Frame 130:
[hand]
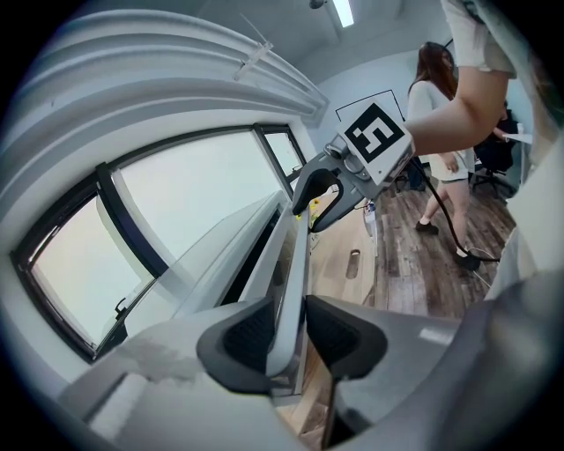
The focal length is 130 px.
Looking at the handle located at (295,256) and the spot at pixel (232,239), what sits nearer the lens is the handle located at (295,256).
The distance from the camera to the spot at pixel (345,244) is 45.6 centimeters.
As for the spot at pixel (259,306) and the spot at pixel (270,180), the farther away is the spot at pixel (270,180).
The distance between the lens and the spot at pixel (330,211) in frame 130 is 19.2 centimeters.
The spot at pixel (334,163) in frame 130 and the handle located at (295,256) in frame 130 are 14.6 centimeters apart.
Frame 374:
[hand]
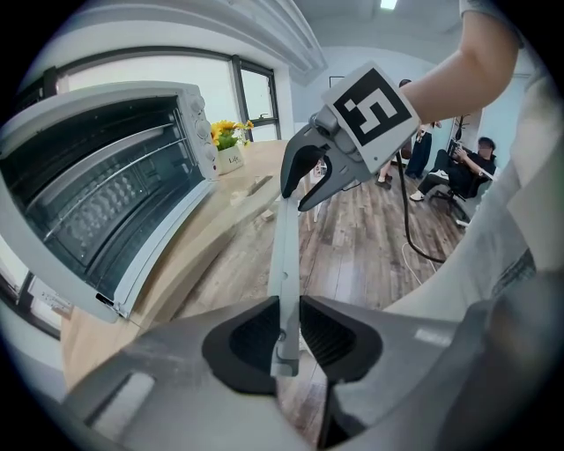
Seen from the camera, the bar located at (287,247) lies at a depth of 15.2 centimeters.
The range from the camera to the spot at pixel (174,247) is 19.0 centimeters.
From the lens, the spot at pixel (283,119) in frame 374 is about 184.7 centimeters away.
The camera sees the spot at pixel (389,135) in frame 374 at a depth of 7.8 centimeters.
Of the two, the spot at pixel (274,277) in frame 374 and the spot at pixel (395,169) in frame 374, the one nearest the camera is the spot at pixel (274,277) in frame 374.
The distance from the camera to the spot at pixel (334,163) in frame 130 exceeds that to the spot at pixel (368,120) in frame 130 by 7.2 centimeters.
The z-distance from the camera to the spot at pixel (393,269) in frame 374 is 80.4 centimeters.
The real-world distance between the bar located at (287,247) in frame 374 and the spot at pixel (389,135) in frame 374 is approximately 14.8 centimeters.
